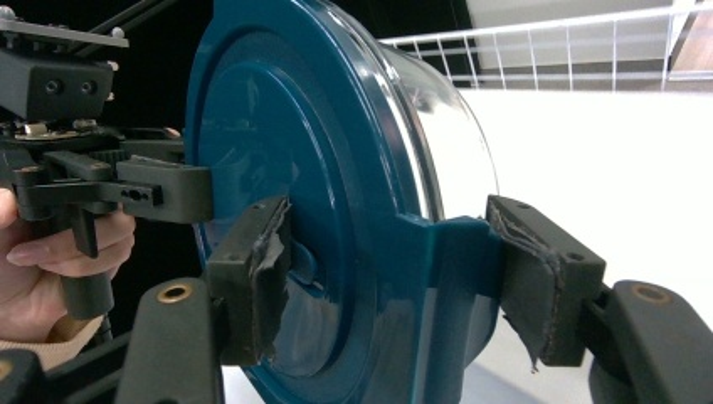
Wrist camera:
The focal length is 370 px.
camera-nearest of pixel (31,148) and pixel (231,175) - pixel (231,175)
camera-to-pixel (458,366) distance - 73 mm
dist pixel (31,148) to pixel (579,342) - 228 mm
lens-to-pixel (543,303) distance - 68 mm
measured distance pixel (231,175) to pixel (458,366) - 110 mm
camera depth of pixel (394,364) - 76 mm
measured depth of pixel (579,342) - 68 mm
